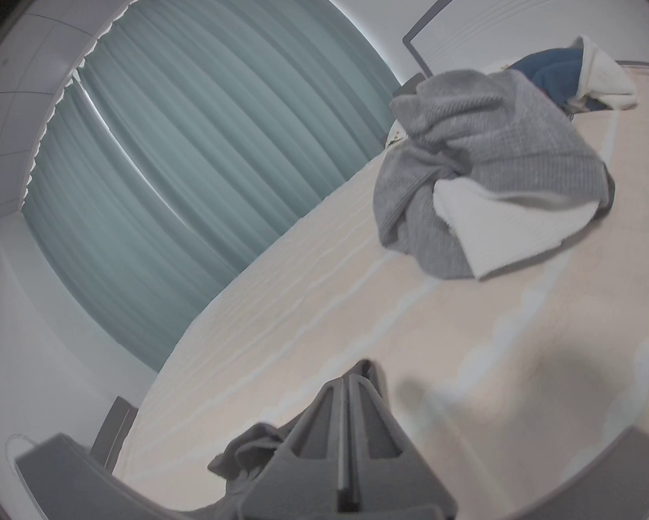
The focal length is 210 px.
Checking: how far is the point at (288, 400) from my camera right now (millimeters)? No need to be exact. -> About 163 mm.
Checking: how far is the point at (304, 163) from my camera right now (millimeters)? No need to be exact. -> About 1223 mm.
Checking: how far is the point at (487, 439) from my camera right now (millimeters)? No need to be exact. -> About 55 mm.
